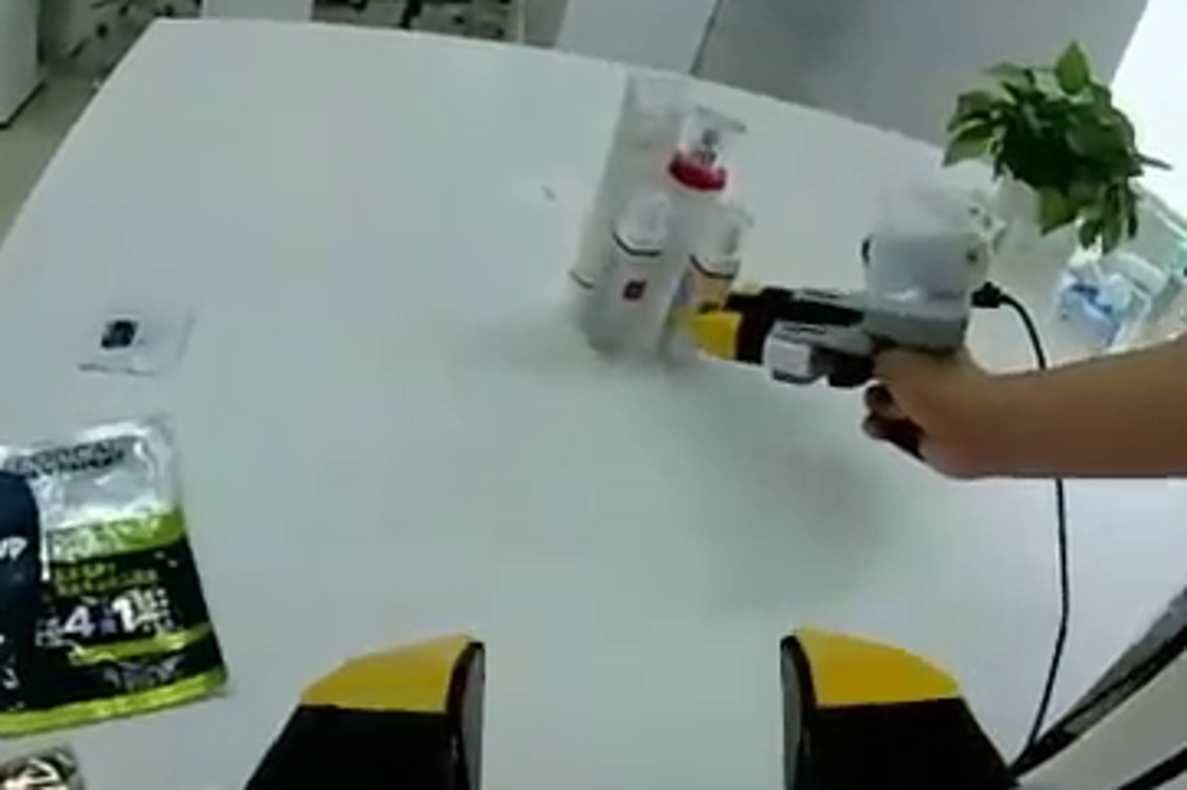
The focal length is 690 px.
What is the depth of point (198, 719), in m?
0.197
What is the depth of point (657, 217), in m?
0.438
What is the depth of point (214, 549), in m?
0.260
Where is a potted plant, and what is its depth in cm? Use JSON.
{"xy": [1054, 132], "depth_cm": 90.7}
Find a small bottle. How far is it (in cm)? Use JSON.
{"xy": [624, 313], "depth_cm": 46.4}
